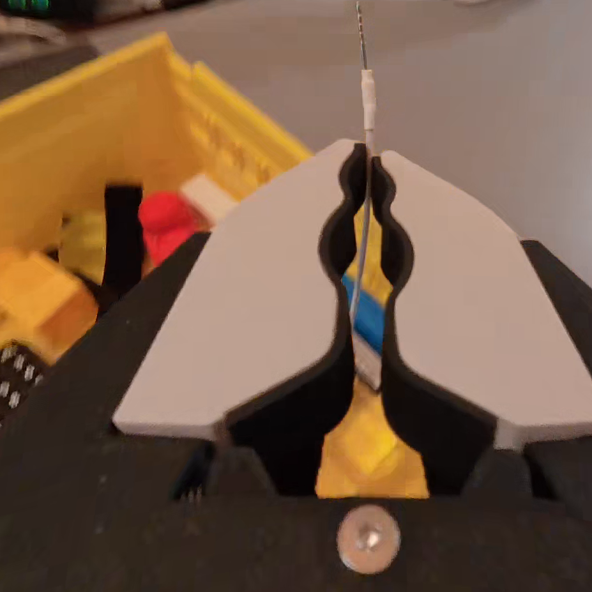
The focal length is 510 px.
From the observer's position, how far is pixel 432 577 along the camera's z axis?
0.172 ft

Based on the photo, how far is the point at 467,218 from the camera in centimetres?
9.4

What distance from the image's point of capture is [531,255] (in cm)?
8.5

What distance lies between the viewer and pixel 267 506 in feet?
0.195

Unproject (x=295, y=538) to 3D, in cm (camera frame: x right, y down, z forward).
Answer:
(0.1, 2.2, 5.7)

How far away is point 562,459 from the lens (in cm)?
6.1

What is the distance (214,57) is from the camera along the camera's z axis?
1.438ft

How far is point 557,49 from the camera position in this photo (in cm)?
43.6

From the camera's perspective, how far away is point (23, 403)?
7.8 cm

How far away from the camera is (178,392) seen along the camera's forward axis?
0.076m
